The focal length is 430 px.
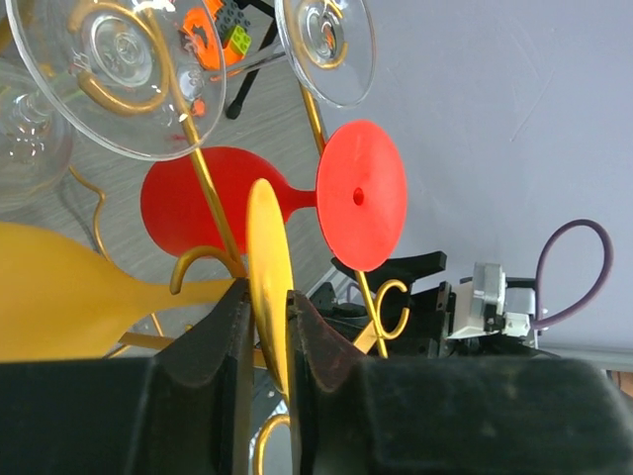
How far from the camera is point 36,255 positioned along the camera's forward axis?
139mm

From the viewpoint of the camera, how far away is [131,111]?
0.124 meters

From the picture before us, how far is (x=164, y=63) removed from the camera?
0.450ft

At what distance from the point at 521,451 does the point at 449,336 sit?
434mm

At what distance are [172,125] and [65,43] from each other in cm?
3.7

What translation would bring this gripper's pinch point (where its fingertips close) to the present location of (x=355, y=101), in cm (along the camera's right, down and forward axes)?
(3.5, -8.6, 6.6)

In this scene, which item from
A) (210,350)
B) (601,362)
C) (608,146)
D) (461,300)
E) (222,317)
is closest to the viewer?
(210,350)

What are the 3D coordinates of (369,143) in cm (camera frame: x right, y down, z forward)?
(2.7, -4.8, 22.3)

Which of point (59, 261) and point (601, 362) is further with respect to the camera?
point (601, 362)

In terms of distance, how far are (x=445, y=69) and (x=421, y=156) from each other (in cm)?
15.7

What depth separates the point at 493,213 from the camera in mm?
811

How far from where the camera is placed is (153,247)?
50.4cm

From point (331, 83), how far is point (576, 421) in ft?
0.641

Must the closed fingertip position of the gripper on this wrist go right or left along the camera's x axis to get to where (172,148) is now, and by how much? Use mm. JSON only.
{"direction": "left", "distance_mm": 29}

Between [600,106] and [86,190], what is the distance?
72.1 cm

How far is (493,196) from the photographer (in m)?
0.797

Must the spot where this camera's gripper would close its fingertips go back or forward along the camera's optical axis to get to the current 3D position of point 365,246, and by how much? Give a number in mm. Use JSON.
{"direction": "forward", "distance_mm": 76}

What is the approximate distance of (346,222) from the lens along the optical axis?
21.6 centimetres

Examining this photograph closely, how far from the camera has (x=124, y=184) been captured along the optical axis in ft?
1.565

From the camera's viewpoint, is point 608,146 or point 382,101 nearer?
point 608,146

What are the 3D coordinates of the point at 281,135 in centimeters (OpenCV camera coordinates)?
(-6.1, -17.5, 73.0)

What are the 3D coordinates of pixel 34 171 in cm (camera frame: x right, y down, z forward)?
(-13.0, -3.0, 18.5)

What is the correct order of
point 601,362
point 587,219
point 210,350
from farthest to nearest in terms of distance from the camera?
point 601,362, point 587,219, point 210,350

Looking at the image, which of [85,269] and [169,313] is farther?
[169,313]

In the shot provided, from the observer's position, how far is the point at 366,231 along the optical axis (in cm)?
22.6

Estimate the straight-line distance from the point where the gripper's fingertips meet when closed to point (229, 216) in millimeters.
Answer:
124

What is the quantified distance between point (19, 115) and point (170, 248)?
156mm
